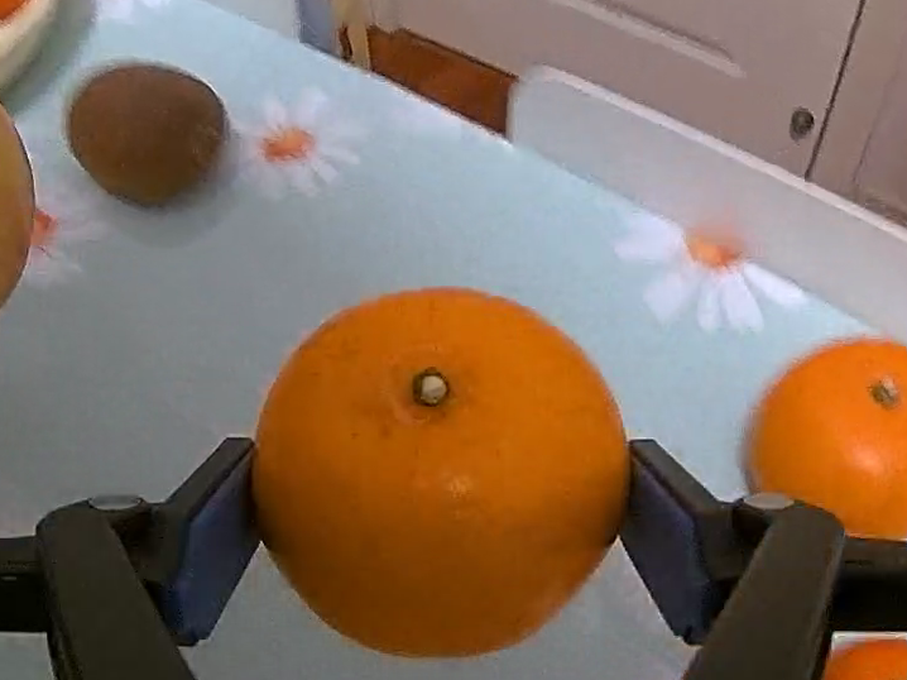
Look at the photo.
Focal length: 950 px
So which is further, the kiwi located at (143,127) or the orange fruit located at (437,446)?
The kiwi.
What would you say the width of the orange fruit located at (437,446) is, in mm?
50 mm.
